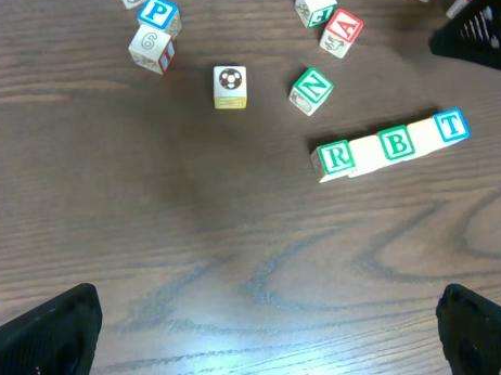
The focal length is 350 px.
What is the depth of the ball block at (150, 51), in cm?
32.3
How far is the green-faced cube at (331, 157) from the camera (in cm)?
32.9
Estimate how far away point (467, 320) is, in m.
0.078
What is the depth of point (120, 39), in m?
0.354
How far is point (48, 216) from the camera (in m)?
0.315
